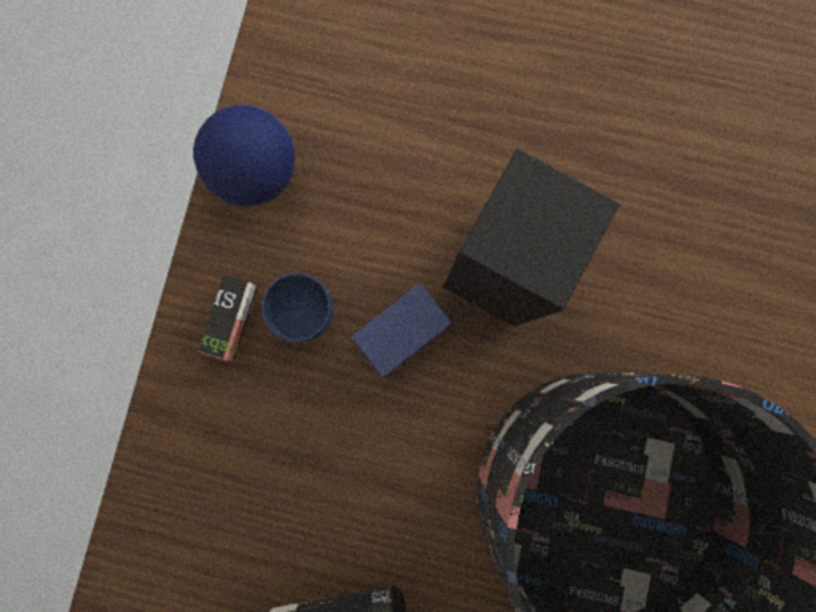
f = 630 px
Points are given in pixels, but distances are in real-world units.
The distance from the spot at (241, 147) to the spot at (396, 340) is 16 centimetres.
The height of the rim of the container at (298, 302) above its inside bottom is 2 centimetres.
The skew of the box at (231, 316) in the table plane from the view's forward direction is 18°.
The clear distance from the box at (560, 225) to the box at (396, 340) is 1 centimetre.
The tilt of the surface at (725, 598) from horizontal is 90°.
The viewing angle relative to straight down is 5°.
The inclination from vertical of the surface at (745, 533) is 0°.
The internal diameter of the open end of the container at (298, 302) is 4 centimetres.
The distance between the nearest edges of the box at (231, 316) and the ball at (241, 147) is 5 centimetres.
